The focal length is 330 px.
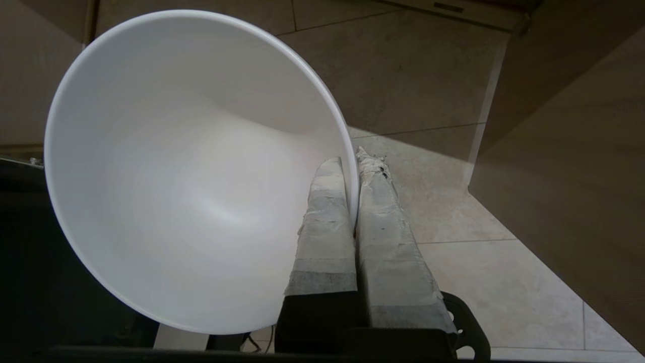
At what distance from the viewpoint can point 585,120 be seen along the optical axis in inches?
15.95

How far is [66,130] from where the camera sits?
128 mm

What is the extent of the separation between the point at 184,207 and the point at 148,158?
3.0 cm

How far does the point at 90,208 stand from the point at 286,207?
87 millimetres

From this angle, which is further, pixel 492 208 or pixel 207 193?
pixel 492 208

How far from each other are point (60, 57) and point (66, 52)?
2.5 centimetres

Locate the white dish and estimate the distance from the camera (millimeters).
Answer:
[191, 171], 171 millimeters

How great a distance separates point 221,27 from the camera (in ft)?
0.37

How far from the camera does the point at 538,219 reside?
0.47 m

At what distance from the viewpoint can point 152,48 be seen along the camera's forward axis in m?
0.12

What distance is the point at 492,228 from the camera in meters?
0.93

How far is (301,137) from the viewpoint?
6.24 inches

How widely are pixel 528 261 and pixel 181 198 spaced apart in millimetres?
1028

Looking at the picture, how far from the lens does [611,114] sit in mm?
358

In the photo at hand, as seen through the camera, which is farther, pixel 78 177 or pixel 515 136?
pixel 515 136

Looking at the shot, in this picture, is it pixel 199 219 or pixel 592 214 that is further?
pixel 592 214

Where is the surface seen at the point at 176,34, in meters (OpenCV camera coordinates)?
(-0.054, -0.054, 0.118)

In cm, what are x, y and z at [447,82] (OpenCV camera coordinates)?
(34.9, -27.7, 90.5)
